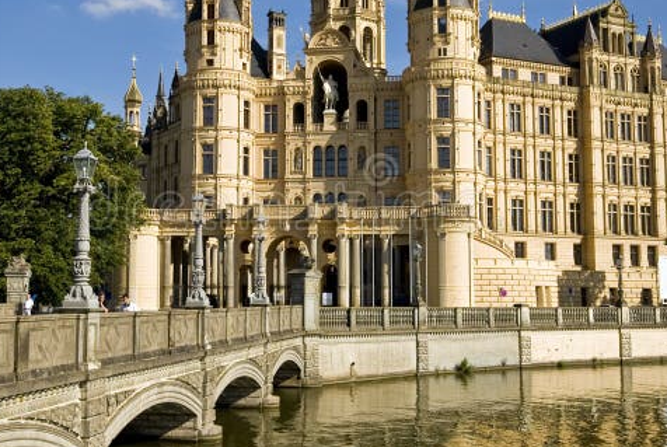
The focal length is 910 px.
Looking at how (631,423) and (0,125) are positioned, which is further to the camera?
(0,125)

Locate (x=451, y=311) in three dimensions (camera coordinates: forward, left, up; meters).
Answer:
(48.97, -6.26, -4.66)

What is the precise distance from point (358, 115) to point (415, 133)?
5.48 metres

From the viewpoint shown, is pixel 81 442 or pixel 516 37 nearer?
pixel 81 442

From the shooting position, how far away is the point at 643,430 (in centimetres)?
3216

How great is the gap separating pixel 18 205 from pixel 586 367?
32.2 metres

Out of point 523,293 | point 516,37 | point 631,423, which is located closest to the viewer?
point 631,423

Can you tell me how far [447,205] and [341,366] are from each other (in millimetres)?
19368

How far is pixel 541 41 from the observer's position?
7993 cm

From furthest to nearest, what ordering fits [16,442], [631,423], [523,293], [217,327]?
1. [523,293]
2. [631,423]
3. [217,327]
4. [16,442]

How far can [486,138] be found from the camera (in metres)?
72.6

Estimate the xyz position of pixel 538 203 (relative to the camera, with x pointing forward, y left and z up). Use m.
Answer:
(74.62, -16.56, 1.61)

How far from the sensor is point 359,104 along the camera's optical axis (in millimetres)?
71433

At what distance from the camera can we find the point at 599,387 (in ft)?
146

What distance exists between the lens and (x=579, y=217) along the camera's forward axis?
76388 mm

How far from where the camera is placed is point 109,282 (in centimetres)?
6653

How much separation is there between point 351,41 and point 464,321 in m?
33.5

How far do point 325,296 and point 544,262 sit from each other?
18.6m

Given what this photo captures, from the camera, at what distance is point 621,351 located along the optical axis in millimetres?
55122

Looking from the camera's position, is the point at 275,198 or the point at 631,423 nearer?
the point at 631,423

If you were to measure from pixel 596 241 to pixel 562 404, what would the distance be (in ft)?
127

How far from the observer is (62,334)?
16.6 m

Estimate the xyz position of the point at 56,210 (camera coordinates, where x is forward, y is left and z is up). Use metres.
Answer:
(43.92, 13.47, 0.61)
